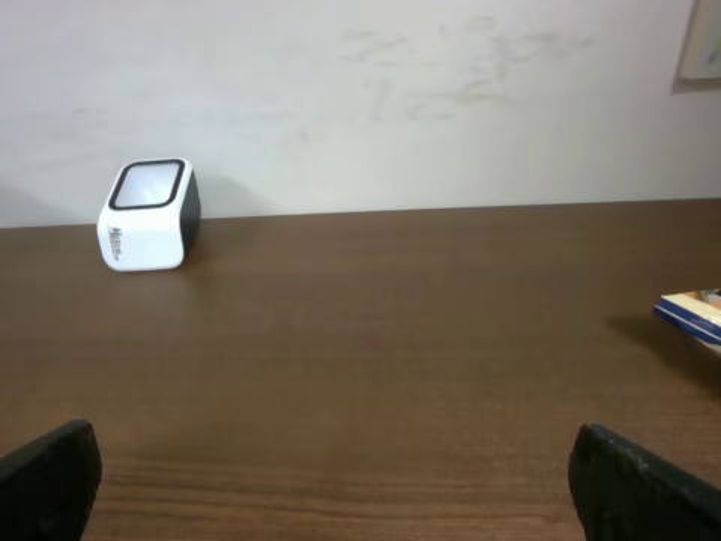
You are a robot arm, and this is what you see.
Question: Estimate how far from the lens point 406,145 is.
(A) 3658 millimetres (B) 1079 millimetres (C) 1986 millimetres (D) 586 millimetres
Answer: (D) 586 millimetres

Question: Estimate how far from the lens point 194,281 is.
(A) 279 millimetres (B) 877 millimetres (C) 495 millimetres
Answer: (C) 495 millimetres

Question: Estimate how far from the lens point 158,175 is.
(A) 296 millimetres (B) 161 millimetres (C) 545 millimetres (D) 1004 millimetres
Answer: (C) 545 millimetres

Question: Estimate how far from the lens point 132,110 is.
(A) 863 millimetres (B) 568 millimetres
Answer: (B) 568 millimetres

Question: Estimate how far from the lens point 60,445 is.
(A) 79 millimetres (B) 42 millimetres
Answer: (A) 79 millimetres

